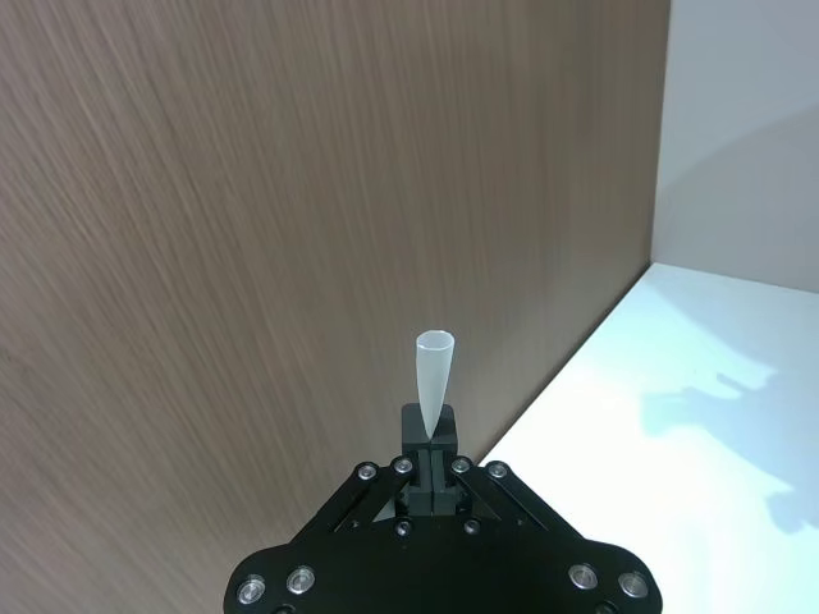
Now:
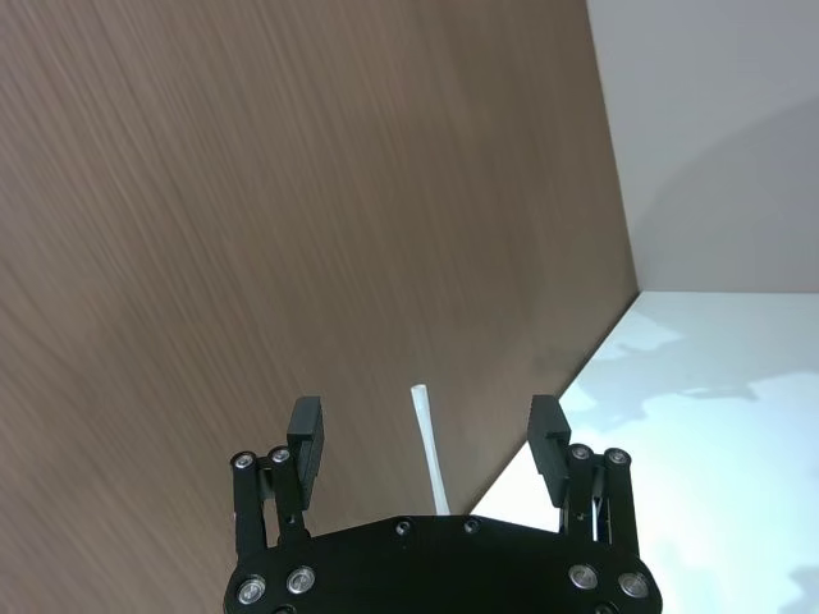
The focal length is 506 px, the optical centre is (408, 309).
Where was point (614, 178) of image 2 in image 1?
[656, 137]
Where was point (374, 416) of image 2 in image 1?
[377, 399]
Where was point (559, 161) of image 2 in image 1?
[609, 114]
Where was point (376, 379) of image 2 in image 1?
[385, 359]
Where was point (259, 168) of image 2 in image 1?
[278, 99]
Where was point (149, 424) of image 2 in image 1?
[119, 422]
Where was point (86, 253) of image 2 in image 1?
[37, 208]
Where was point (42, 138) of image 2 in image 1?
out of view
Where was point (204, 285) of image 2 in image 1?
[197, 253]
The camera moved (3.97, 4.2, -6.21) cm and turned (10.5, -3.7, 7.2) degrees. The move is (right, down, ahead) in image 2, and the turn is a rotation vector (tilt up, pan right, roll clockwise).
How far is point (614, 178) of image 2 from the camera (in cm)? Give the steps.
In image 1: (656, 137)
Lens distortion: small
Without the rotation = (656, 137) rotated by (-10.5, 3.7, -7.2) degrees = (667, 201)
Shift in x = 667 - 614 = 53 px
Pixels from centre = 667 - 408 = 259 px
Depth = (focal length · move right - pixels from centre · move ahead) / shift = (506 · 3.97 - 259 · (-6.21)) / 53 = (2008.82 - (-1608.39)) / 53 = 3617.21 / 53 = 68.2 cm
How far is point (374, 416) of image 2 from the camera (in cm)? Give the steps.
In image 1: (377, 399)
Lens distortion: small
Without the rotation = (377, 399) rotated by (-10.5, 3.7, -7.2) degrees = (427, 500)
Shift in y = 500 - 416 = 84 px
Pixels from centre = 500 - 309 = 191 px
Depth = (focal length · move down - pixels from centre · move ahead) / shift = (506 · 4.2 - 191 · (-6.21)) / 84 = (2125.2 - (-1186.11)) / 84 = 3311.31 / 84 = 39.4 cm
